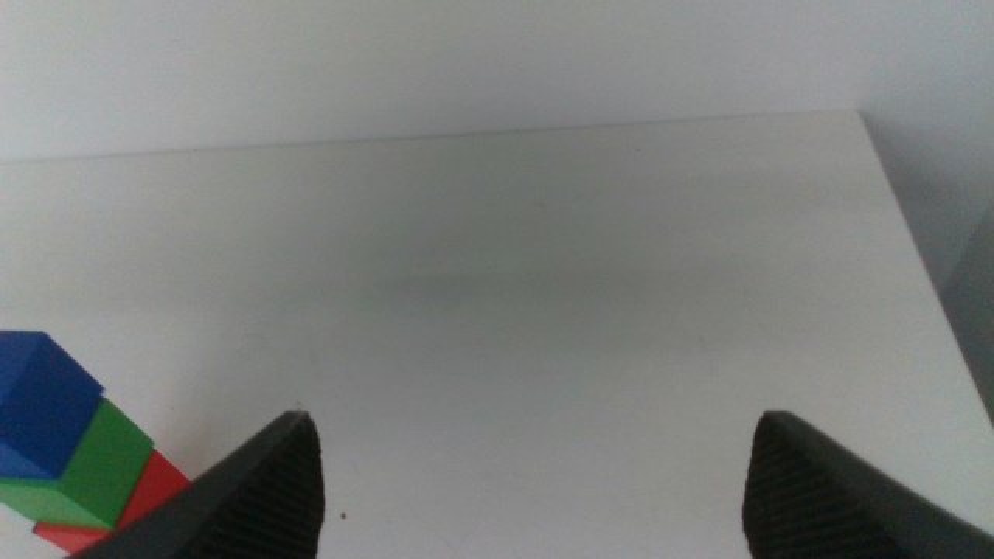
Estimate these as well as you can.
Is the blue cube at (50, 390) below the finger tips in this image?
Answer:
No.
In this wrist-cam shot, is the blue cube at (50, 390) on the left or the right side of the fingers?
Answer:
With the gripper as reference, the blue cube at (50, 390) sits to the left.
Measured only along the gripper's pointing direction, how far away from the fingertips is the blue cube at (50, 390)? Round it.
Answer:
Depth-wise, along the approach, the blue cube at (50, 390) lies in front of the fingers by 7 inches.
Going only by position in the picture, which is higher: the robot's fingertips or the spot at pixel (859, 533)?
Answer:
In the picture, the robot's fingertips appear higher than the spot at pixel (859, 533).
